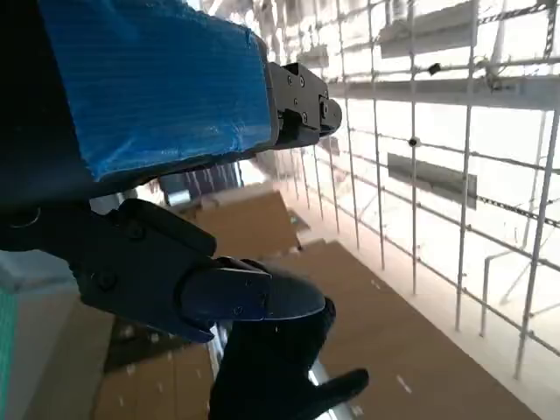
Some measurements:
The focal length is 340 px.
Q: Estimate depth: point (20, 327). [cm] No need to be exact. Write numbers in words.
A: one hundred sixty-eight centimetres
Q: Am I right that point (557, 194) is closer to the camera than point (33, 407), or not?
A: no
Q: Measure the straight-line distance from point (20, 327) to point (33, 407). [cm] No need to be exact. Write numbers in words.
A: thirty-eight centimetres
